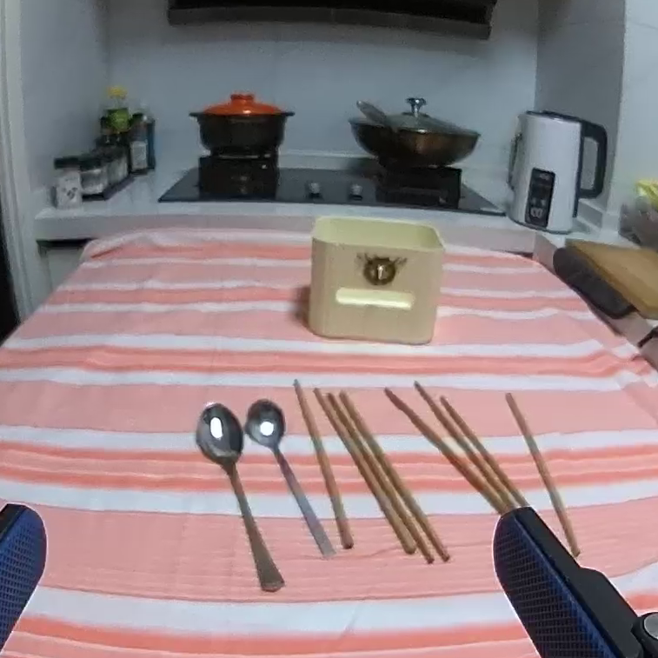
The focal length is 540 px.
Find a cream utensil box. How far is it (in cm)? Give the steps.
Position in the image: (377, 291)
Endpoints: (312, 275), (440, 284)
Span in the image = sqrt((440 - 312)**2 + (284 - 275)**2) = 128 px
Actual span ~ 15.6 cm
Distance = focal length * actual span / span in the image = 540 * 15.6 / 128 = 65.8 cm
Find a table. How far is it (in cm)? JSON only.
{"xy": [98, 618], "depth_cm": 31.1}
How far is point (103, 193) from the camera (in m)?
1.129
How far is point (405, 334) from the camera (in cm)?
65.2
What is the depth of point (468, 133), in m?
1.095
